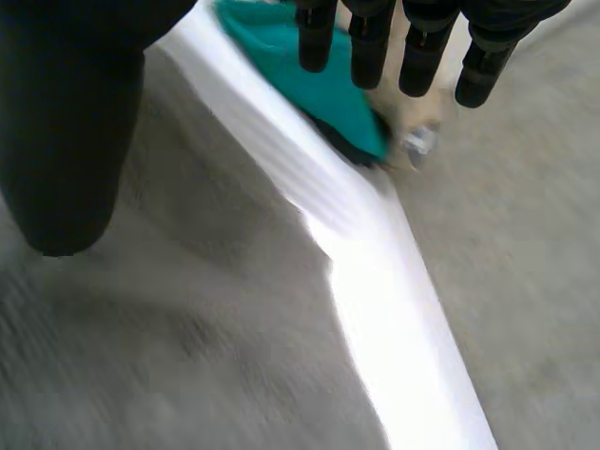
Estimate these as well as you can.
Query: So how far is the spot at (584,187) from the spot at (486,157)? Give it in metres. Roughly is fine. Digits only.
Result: 0.17
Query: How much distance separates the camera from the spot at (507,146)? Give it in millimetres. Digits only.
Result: 716
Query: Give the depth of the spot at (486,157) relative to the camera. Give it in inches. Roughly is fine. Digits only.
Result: 29
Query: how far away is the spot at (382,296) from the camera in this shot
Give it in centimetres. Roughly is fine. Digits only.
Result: 41
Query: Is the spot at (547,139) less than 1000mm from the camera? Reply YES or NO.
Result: YES
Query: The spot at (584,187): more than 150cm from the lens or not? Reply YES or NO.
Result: NO
